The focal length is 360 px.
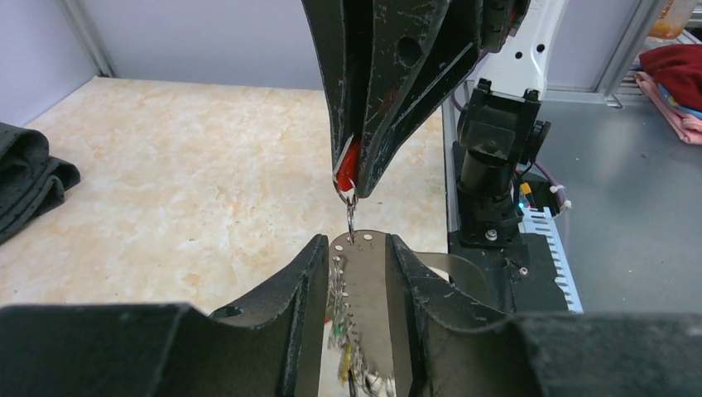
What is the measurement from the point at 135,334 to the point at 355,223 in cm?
41.2

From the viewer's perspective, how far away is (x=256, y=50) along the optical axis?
2.282ft

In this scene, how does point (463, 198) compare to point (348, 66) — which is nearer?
point (348, 66)

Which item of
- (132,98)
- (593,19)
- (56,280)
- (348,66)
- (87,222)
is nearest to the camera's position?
(348,66)

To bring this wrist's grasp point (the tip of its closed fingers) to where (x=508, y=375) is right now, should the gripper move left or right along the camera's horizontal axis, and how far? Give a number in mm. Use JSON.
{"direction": "right", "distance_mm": 16}

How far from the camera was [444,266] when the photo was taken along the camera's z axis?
39.7 cm

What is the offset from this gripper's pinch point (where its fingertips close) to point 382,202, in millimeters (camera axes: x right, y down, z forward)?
(34, -15, 321)

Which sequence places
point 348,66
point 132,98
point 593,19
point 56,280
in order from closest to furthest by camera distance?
point 348,66, point 56,280, point 593,19, point 132,98

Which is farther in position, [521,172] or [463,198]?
[521,172]

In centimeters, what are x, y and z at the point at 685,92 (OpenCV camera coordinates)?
(51.4, -16.6, 55.2)

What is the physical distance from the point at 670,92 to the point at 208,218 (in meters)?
0.736

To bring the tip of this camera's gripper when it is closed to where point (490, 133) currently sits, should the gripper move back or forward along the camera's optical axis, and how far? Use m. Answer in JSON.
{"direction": "forward", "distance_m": 0.223}

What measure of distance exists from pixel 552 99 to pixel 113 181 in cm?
73.0

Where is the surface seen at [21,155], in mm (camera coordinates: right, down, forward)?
(-446, -57, 470)

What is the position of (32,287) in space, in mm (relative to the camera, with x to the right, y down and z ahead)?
(-351, 96, 383)

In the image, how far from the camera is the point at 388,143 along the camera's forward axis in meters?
0.149

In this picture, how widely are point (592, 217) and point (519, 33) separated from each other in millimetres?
251

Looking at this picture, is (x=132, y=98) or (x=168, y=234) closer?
(x=168, y=234)

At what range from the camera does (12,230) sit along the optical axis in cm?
42.9

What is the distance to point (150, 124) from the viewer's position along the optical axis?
23.86 inches

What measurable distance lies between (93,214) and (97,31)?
0.488m

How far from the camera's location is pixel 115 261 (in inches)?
15.96

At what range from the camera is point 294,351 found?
0.243 feet

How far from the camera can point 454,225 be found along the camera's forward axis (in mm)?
441

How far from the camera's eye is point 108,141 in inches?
22.45

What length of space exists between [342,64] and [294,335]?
0.084m

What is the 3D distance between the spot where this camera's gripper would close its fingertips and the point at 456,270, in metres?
0.272
